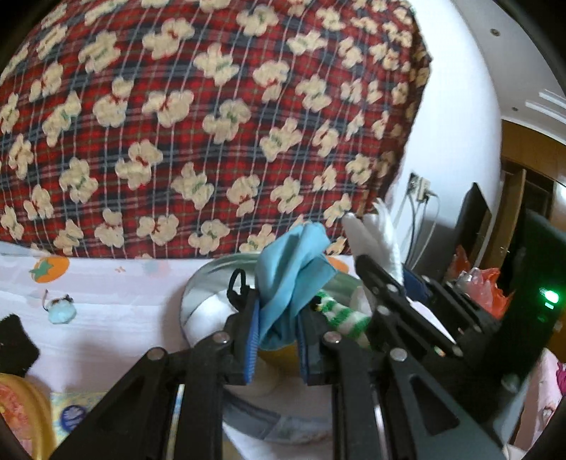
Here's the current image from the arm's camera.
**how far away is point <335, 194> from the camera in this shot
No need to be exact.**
~49 cm

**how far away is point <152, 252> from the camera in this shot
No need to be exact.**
~35 cm

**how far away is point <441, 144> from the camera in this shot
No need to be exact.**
~63 cm

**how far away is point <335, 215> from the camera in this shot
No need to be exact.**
~51 cm

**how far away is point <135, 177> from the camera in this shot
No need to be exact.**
~26 cm

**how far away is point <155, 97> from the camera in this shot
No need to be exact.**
~22 cm

